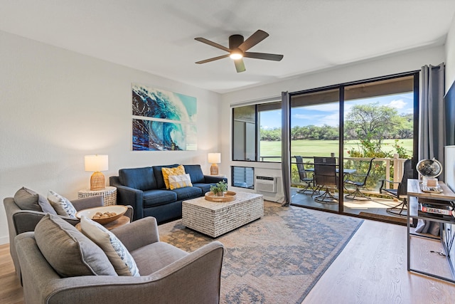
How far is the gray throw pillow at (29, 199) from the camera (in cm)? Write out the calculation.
Endpoints: (13, 198), (39, 198)
Actual size ~ 22.0 cm
Size in pixels = 39 - 13 = 26 px
Focal length ~ 220 px
Distance from the camera = focal length * actual size / size in pixels = 220 * 22.0 / 26 = 186.2 cm
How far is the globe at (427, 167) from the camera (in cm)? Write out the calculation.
Endpoints: (416, 167), (442, 167)
Actual size ~ 29.1 cm
Size in pixels = 442 - 416 = 26 px
Distance from the camera = focal length * actual size / size in pixels = 220 * 29.1 / 26 = 246.2 cm
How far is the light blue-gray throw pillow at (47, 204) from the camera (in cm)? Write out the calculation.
Endpoints: (40, 194), (53, 214)
Actual size ~ 21.6 cm
Size in pixels = sqrt((53 - 40)**2 + (214 - 194)**2) = 24 px
Distance from the camera = focal length * actual size / size in pixels = 220 * 21.6 / 24 = 198.0 cm
